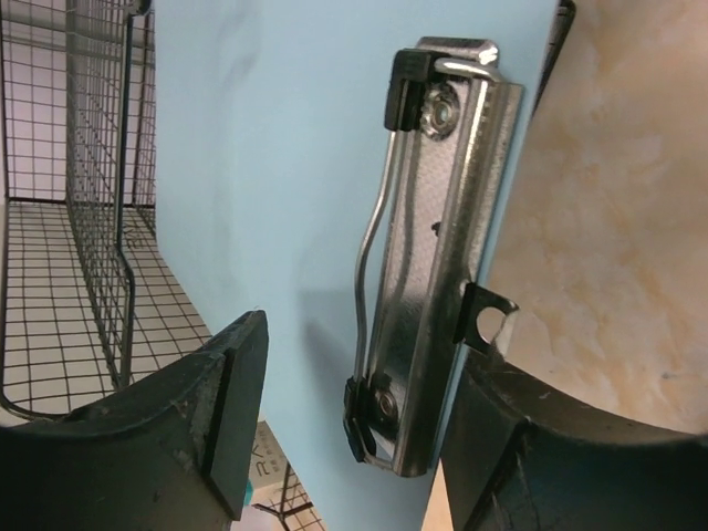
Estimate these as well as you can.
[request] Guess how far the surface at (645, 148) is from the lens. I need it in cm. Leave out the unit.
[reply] 22.5
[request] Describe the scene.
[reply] A light blue clipboard with a shiny metal clip stands tilted between two black gripper fingers. Black wire racks are on the left, with part of a small box near the bottom. A beige, marbled surface fills the right side.
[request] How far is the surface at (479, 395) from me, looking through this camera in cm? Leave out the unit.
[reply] 8.9
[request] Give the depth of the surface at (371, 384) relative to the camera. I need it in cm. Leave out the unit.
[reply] 12.3
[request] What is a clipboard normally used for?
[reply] It holds sheets of paper in place and gives a firm surface to write on.
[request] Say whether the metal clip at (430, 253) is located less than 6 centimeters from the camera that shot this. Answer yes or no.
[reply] no
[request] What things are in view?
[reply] Clipboard, black wire racks, small box, marbled beige surface, black gripper fingers
